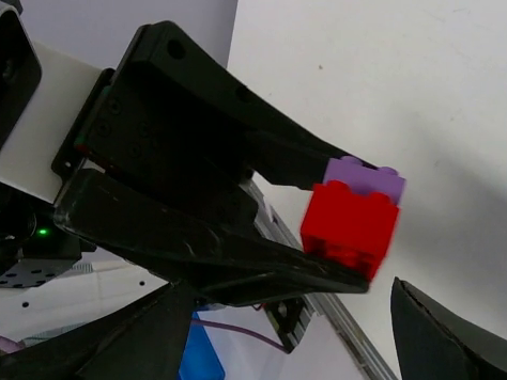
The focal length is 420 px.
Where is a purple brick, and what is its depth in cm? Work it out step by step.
Location: (365, 180)
Opposite edges: (326, 167), (402, 189)
Span in the image = √((402 − 326)² + (189 − 167)²) = 79 px
True span ≈ 3.2 cm
Distance = focal length × true span / span in the image = 420 × 3.2 / 79 = 17.0 cm
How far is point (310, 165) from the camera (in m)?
0.198
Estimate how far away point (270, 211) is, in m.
0.623
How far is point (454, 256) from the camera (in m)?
0.347
